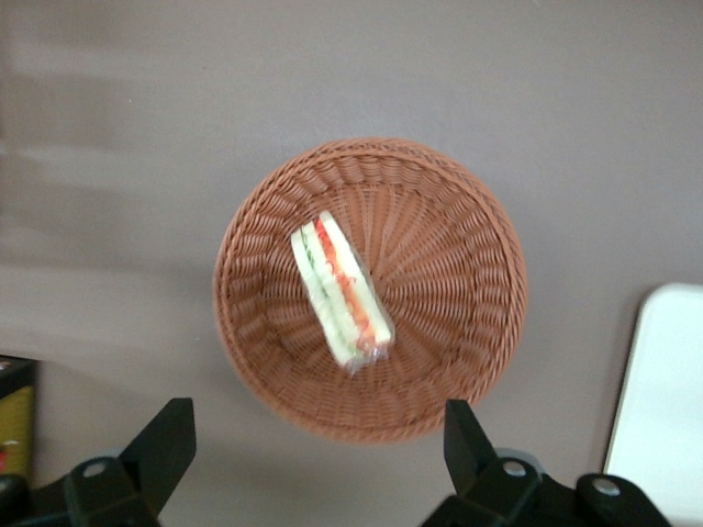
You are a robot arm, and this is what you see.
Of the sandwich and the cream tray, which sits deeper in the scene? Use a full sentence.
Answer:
Given the sandwich and the cream tray, the farther one from the lens is the cream tray.
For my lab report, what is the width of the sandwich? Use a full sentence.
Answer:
A grasp on the sandwich requires a jaw opening of about 5 cm.
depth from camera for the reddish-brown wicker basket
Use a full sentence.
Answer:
Measured from the camera, the reddish-brown wicker basket is 44 cm away.
